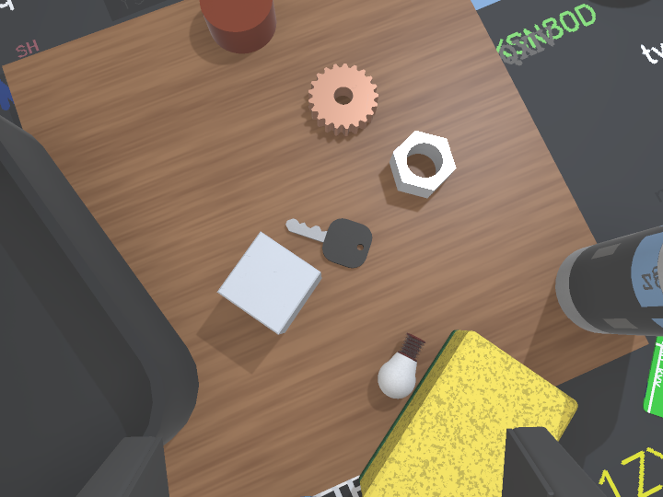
In camera coordinates, the surface at (233, 323) has a depth of 25.7 centimetres.
In camera coordinates, the sponge near (462, 423) has a depth of 21.9 centimetres.
In camera coordinates, the key near (338, 240) has a depth of 26.2 centimetres.
In camera coordinates, the nut near (426, 148) has a depth of 26.5 centimetres.
